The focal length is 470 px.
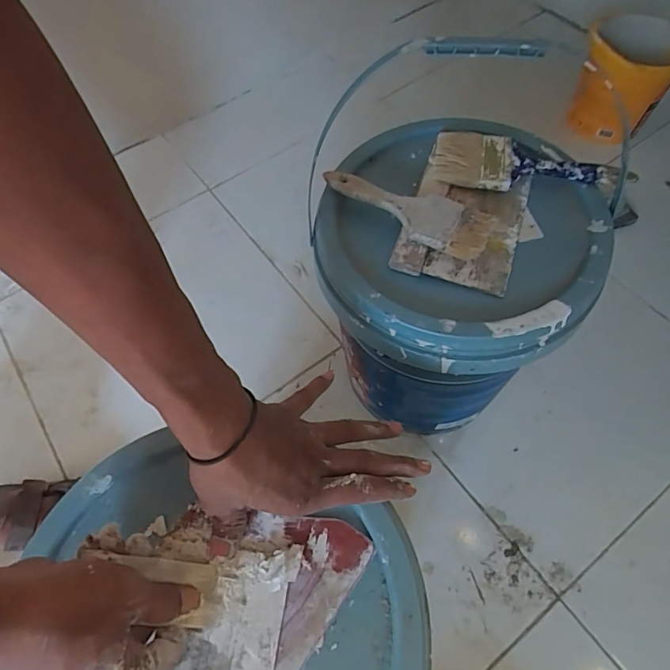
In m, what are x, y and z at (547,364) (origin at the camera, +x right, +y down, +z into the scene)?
(0.373, 0.052, 0.821)

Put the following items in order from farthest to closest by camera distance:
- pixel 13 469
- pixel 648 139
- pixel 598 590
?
pixel 648 139
pixel 13 469
pixel 598 590

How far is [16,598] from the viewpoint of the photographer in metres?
0.248

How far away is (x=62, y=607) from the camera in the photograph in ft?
0.831

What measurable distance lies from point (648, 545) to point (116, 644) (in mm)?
741

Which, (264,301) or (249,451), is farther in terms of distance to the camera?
(264,301)

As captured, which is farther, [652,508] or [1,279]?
[1,279]

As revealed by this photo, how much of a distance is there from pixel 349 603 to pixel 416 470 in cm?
10.8

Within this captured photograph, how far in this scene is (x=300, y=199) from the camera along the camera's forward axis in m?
1.077

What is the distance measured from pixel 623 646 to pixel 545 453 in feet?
0.877

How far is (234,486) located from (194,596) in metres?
0.097

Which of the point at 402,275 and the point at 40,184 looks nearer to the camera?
the point at 40,184

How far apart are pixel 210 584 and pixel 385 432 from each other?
178 millimetres

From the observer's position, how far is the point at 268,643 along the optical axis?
0.329 metres

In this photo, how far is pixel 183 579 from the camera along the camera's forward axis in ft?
1.103

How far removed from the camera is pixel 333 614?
335 mm

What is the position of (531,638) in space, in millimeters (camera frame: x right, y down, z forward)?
(268, 414, 637)

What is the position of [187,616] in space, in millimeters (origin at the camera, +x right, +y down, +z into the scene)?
(-103, 196, 326)

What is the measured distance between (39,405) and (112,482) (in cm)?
57.1

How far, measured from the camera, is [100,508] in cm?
37.2

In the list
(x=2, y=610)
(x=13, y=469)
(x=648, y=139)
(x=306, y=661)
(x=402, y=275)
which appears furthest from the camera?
(x=648, y=139)

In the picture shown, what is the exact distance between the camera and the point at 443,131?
56.6cm

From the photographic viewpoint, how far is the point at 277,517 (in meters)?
0.367
